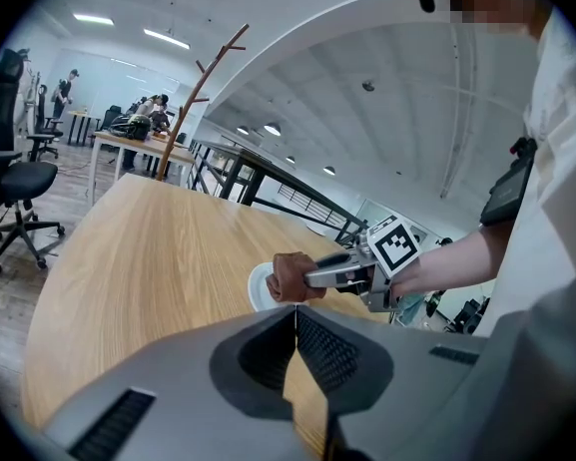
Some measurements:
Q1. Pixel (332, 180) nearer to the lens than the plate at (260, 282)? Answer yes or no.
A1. no

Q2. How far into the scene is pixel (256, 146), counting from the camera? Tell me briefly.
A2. Depth: 6.4 m.

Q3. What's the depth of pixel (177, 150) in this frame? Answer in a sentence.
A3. It's 1.4 m away.

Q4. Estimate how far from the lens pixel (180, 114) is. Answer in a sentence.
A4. It's 0.6 m away.

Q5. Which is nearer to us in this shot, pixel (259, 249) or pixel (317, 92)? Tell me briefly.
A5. Looks like pixel (259, 249).

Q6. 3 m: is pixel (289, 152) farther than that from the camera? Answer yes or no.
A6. yes

